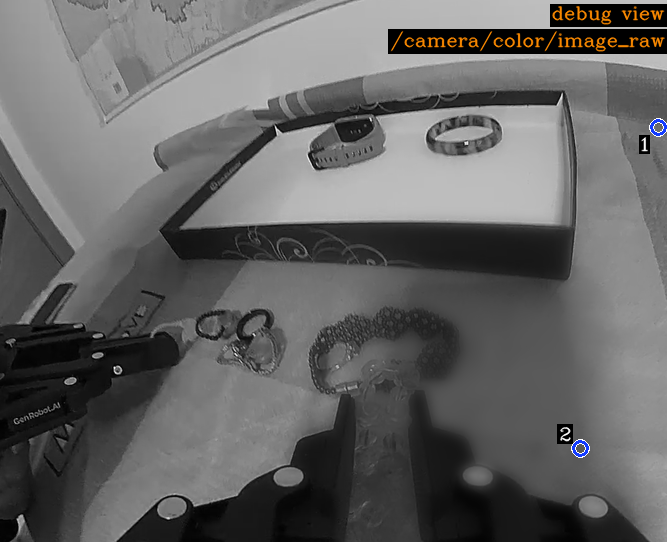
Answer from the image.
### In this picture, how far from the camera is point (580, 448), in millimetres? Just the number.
98

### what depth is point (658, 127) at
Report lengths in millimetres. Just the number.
238

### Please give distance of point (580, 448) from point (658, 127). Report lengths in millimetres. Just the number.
326

